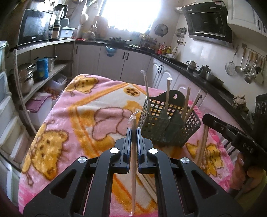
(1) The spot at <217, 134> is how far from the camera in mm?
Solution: about 428 mm
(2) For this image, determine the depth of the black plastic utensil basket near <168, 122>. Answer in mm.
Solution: about 251 mm
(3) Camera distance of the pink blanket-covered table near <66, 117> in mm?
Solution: about 295 mm
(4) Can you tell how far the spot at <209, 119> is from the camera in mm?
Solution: about 129 mm
